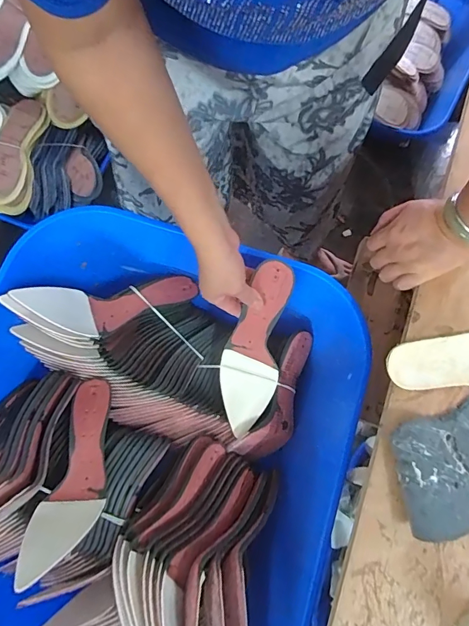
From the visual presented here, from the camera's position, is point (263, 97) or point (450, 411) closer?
point (450, 411)

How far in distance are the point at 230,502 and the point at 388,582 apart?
8.56 inches

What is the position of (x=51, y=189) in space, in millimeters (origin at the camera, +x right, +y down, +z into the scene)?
(-465, -314, 1041)

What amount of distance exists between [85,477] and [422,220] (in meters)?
0.533

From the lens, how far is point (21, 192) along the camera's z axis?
3.257 feet

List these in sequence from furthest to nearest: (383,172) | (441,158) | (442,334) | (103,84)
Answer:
(383,172) > (441,158) > (442,334) > (103,84)

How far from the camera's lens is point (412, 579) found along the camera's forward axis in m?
0.395

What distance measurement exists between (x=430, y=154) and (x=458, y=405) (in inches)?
42.88

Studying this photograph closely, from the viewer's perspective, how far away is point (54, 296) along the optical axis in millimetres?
583

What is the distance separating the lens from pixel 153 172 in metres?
0.397

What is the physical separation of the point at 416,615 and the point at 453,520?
9.6 centimetres

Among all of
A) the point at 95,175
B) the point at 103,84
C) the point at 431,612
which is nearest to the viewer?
the point at 103,84

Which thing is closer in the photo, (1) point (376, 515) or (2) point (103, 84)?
(2) point (103, 84)

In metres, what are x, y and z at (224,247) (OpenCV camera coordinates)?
(-0.012, -0.075, 0.473)

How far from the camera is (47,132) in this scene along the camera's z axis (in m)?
1.065

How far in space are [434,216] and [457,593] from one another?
0.375 metres

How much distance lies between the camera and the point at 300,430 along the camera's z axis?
0.606 m

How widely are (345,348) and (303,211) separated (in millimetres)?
409

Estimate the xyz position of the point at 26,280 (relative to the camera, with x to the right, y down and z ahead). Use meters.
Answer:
(-0.298, -0.047, 0.591)

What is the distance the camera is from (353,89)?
1.882ft

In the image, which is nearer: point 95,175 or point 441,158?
point 95,175

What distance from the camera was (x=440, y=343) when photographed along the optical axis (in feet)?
1.486

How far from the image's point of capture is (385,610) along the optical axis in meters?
0.389
